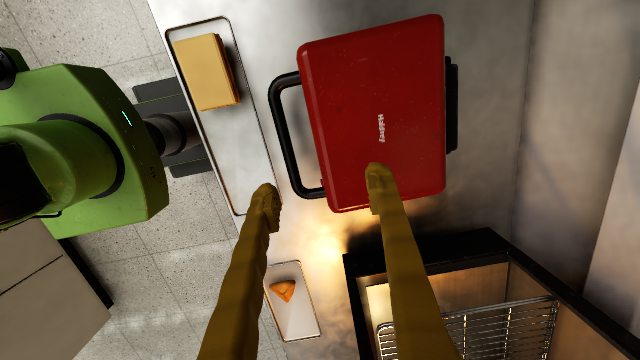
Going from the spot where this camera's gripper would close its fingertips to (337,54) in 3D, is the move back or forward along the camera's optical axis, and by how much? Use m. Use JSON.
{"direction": "forward", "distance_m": 0.163}

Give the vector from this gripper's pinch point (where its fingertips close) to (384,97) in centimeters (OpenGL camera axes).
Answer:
(10.1, 13.7, -18.6)

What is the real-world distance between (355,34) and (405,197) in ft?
0.931

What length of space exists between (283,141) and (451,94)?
0.298 meters

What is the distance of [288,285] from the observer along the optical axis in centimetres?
60.7

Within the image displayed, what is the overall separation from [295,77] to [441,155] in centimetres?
28.2

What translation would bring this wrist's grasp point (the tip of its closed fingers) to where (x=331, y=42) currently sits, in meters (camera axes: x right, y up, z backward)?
(0.015, 0.209, -0.160)

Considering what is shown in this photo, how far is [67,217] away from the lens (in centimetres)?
57.7

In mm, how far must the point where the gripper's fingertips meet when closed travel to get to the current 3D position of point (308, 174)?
356

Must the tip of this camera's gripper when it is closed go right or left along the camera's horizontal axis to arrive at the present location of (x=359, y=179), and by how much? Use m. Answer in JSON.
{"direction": "right", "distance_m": 0.069}

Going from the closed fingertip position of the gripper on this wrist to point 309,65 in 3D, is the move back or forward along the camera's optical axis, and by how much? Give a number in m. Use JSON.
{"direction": "forward", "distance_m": 0.167}

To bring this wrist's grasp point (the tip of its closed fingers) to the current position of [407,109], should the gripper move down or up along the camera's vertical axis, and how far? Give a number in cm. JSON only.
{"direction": "up", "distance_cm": 12.1}

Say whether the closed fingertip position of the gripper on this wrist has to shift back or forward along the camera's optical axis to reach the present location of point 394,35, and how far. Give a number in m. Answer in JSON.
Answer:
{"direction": "forward", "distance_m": 0.156}

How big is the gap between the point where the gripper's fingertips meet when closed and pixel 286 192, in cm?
37.8

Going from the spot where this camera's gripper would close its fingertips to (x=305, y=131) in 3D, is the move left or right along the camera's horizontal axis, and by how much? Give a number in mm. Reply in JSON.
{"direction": "left", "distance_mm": 33}

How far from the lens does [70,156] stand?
43.3 centimetres

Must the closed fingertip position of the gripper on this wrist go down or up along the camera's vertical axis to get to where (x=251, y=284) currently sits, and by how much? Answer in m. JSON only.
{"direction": "down", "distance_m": 0.032}

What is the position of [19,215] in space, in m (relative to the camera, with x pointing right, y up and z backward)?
(-0.485, -0.057, -0.365)

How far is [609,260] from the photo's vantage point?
35.2 centimetres

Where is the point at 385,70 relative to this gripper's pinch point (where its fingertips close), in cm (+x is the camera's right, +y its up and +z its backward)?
(9.8, 17.4, -17.2)
